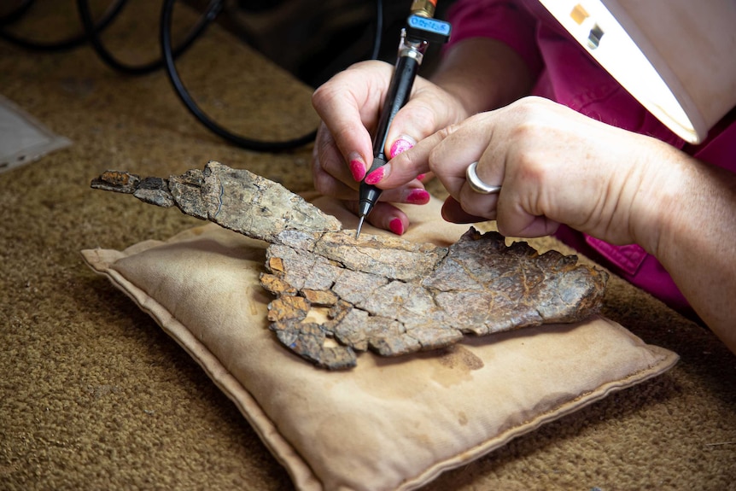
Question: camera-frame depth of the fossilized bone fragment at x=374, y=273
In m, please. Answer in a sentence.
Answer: The fossilized bone fragment at x=374, y=273 has a depth from the camera of 0.589 meters.

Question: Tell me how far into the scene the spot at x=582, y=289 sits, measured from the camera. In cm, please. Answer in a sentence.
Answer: The spot at x=582, y=289 sits 58.1 centimeters from the camera.

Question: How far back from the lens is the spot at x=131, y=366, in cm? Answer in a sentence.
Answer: The range from the camera to the spot at x=131, y=366 is 58.9 centimeters.

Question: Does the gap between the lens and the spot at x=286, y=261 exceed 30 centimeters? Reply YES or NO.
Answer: YES.

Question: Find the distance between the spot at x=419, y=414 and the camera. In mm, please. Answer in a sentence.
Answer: The spot at x=419, y=414 has a depth from the camera of 533 millimeters.

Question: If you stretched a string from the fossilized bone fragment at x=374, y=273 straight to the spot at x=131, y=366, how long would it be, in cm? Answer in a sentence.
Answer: The direct distance between the fossilized bone fragment at x=374, y=273 and the spot at x=131, y=366 works out to 15.1 centimeters.

